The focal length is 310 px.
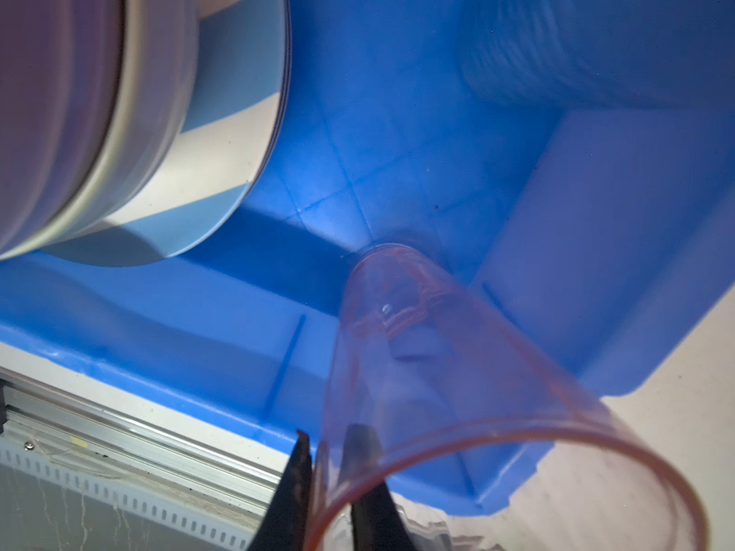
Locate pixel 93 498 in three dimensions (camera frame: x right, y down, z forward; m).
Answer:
(-0.296, 0.227, 0.301)

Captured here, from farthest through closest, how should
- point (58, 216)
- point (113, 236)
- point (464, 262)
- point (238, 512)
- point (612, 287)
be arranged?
point (238, 512) > point (464, 262) > point (113, 236) > point (612, 287) > point (58, 216)

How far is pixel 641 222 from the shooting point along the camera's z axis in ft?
0.357

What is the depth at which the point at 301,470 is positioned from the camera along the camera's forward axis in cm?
7.5

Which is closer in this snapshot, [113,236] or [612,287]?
[612,287]

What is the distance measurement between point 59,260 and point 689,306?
0.264m

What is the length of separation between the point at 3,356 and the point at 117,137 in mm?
330

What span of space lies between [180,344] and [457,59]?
18.8 cm

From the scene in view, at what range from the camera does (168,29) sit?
0.248 feet

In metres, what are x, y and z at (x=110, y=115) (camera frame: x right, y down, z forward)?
(-0.063, -0.037, 0.068)

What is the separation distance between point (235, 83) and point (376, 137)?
0.076 meters

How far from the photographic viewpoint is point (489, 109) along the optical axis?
0.166 metres

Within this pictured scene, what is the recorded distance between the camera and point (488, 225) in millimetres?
187

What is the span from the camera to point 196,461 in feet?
0.911

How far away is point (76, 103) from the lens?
58 mm

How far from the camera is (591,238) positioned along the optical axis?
0.411 feet

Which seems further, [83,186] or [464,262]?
[464,262]

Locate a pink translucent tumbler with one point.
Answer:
[458,357]
